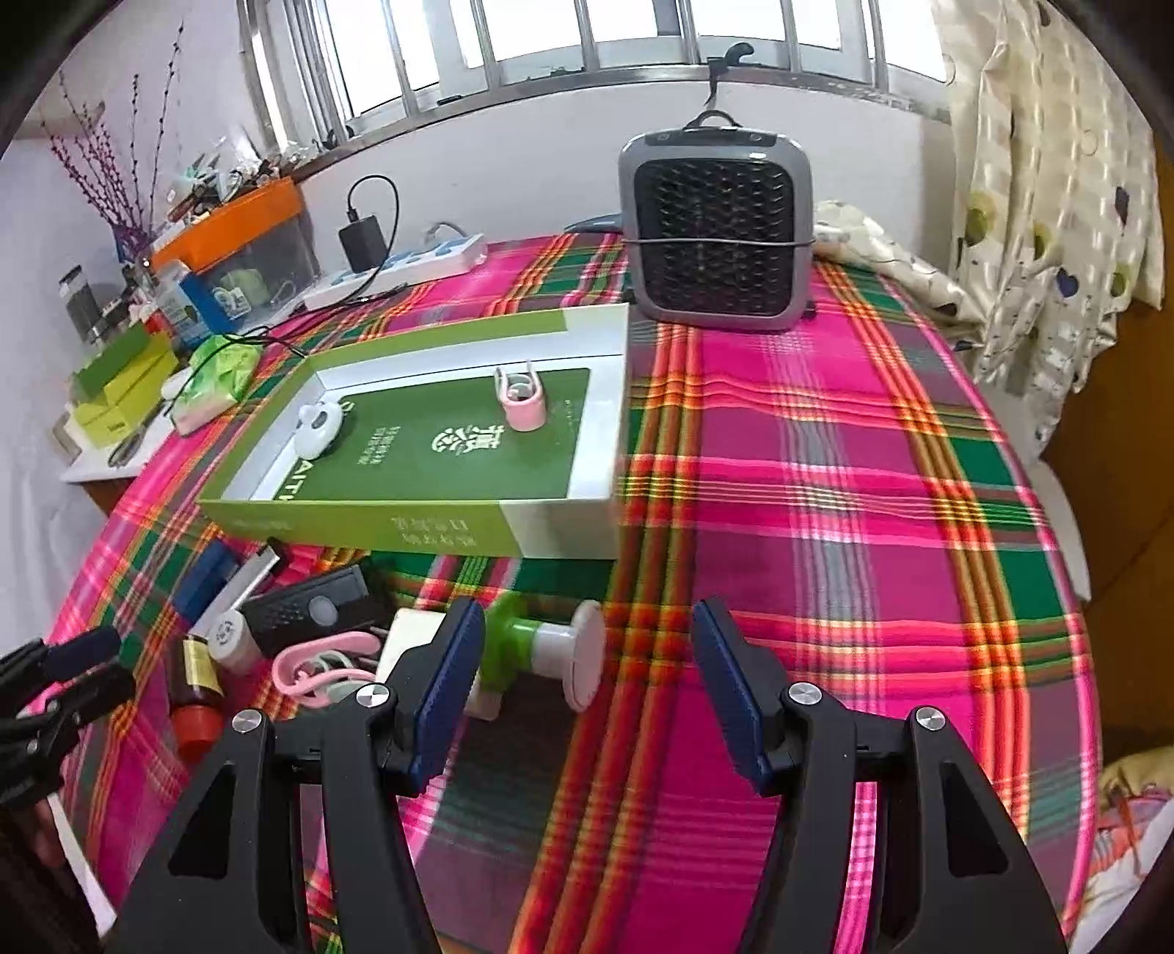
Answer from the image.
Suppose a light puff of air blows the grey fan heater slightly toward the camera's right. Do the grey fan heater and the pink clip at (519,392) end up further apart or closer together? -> Further apart.
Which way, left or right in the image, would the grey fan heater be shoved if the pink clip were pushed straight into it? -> Right.
